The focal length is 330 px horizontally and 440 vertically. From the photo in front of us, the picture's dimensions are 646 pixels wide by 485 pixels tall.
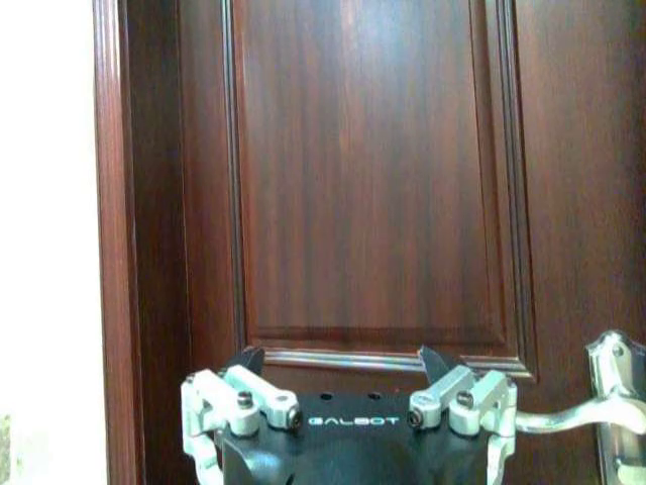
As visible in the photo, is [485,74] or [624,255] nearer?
[624,255]

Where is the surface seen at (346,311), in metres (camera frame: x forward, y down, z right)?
(0.474, 0.071, 0.030)

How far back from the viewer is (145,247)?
0.555 meters

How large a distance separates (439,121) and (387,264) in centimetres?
15.3

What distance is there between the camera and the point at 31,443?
2.189 feet

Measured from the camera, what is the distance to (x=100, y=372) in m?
0.587

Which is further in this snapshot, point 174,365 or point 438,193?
point 174,365

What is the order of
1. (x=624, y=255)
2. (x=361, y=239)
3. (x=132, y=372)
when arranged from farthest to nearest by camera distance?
(x=132, y=372) → (x=361, y=239) → (x=624, y=255)

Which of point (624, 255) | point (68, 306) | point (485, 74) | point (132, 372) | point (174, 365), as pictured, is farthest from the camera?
point (68, 306)

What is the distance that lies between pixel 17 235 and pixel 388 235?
85.6cm

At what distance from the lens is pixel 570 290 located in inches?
13.79

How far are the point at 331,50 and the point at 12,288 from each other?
82.1cm

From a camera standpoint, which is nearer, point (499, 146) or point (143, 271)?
point (499, 146)

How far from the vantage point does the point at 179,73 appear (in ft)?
2.069

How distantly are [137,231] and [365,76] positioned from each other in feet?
1.355

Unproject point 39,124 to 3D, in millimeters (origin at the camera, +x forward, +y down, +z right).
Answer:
(731, -204, -642)

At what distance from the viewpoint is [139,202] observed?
1.809 feet

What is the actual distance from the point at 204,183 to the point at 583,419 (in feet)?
1.947

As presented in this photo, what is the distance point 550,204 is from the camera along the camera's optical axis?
0.360m

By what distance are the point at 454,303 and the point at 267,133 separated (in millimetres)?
346

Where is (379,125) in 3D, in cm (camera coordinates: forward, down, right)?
(45.3, -12.5, 7.3)

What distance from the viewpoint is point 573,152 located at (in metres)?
0.351

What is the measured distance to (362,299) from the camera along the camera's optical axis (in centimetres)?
46.2
